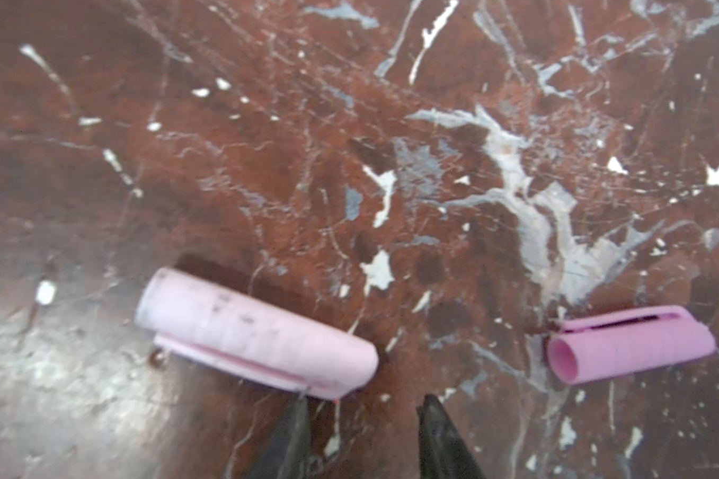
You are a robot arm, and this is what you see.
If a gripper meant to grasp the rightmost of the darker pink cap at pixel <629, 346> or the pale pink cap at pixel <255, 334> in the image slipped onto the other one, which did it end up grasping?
the pale pink cap
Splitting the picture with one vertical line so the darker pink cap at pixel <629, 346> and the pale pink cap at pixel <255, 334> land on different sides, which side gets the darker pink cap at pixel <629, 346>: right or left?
right
